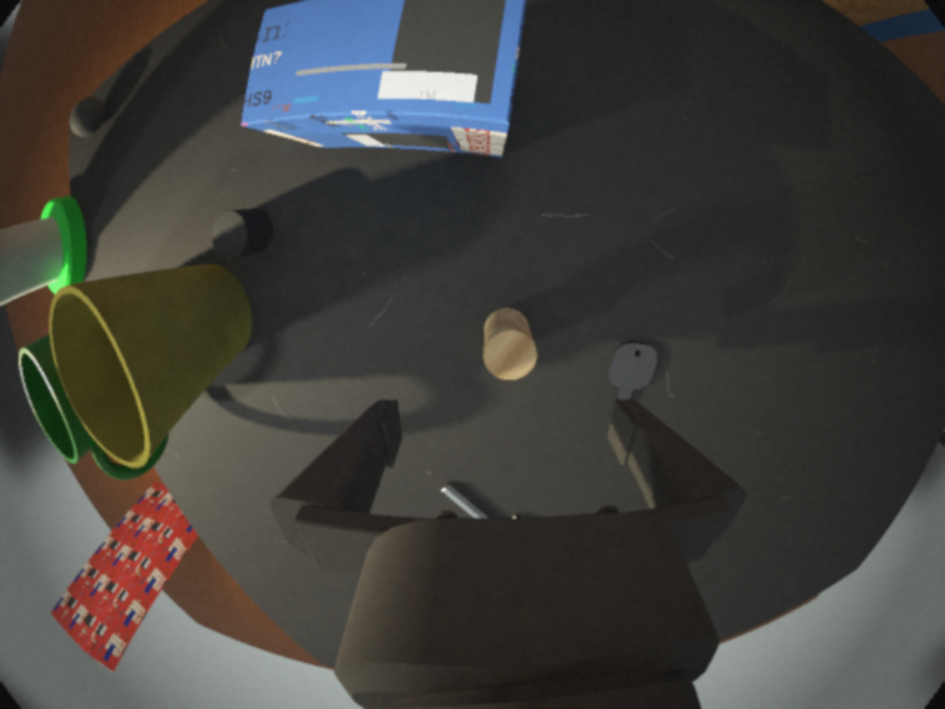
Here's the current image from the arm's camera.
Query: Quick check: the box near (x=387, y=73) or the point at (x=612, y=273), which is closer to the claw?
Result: point at (x=612, y=273)
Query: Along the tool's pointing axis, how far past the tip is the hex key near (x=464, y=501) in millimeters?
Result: 55
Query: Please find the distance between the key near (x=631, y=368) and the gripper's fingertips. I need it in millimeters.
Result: 89
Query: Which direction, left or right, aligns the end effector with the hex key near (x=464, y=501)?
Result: left
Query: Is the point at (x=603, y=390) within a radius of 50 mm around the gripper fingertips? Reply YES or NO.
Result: NO
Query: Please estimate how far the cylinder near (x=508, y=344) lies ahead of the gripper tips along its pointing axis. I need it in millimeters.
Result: 23
